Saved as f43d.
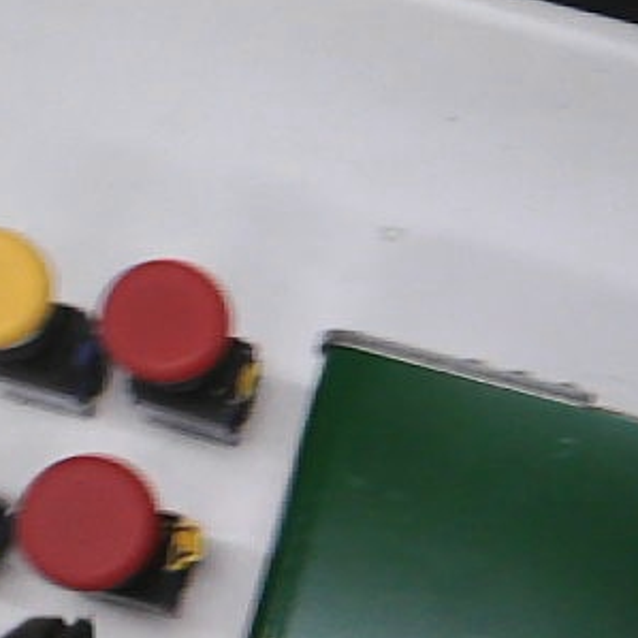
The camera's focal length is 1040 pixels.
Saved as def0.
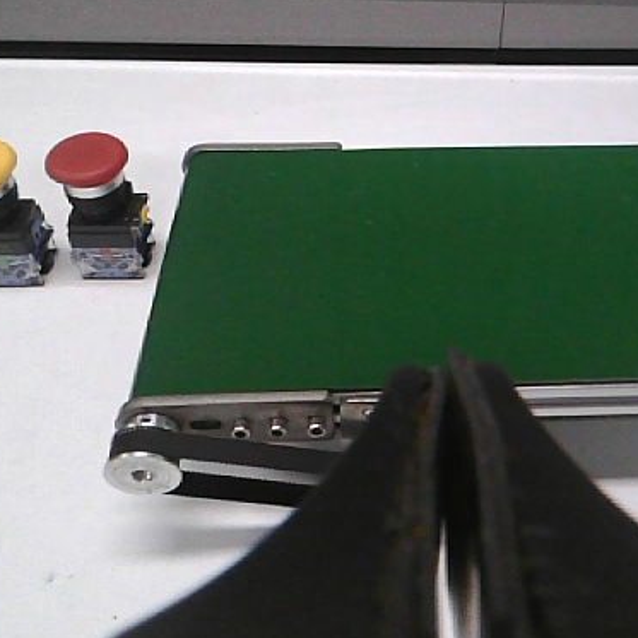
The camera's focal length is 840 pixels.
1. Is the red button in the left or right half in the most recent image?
left
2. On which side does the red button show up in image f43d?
left
